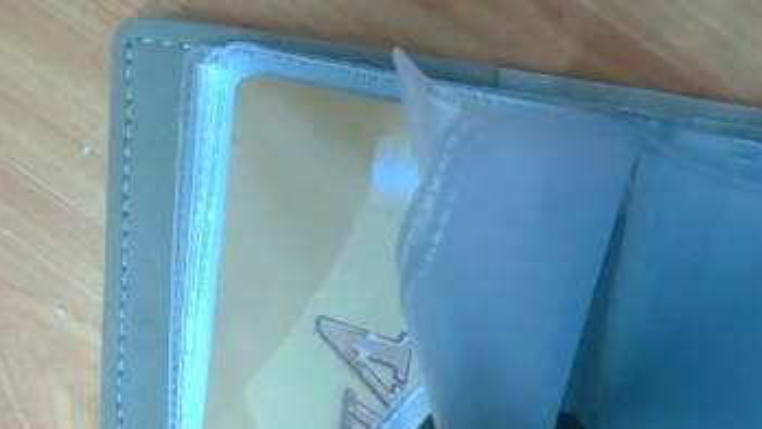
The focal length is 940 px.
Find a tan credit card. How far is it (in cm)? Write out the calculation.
Location: (309, 355)
Endpoints: (214, 323), (406, 342)
Size in pixels = √((406 - 214)² + (342 - 323)²) = 193 px
Actual size ≈ 3.3 cm
Depth = focal length × actual size / size in pixels = 940 × 3.3 / 193 = 16.1 cm
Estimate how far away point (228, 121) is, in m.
0.15
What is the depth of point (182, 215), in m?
0.15
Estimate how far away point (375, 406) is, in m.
0.15
